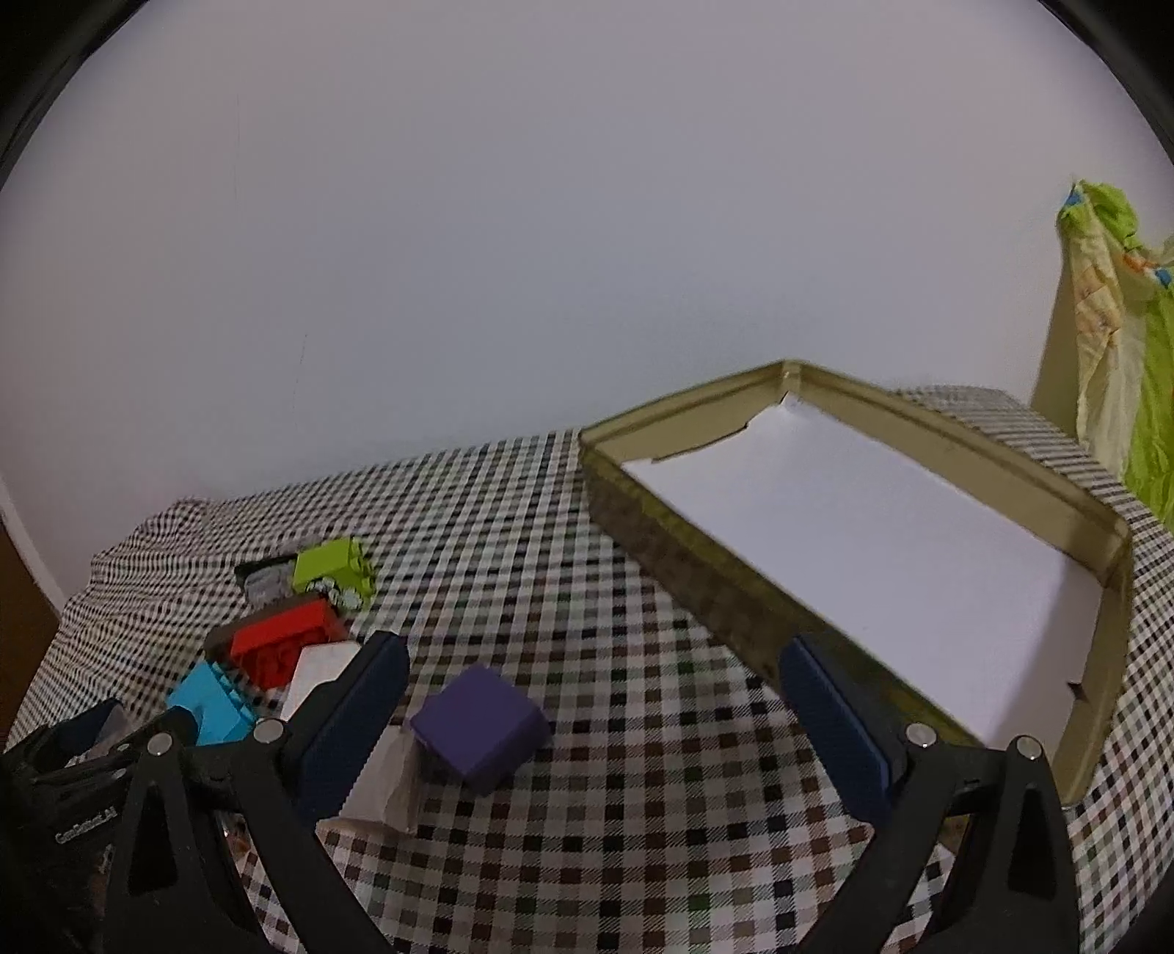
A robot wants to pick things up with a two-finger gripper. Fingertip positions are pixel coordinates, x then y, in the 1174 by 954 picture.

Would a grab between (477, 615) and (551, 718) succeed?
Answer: No

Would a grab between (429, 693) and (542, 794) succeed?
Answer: Yes

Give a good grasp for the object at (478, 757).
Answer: [[448, 676], [547, 791]]

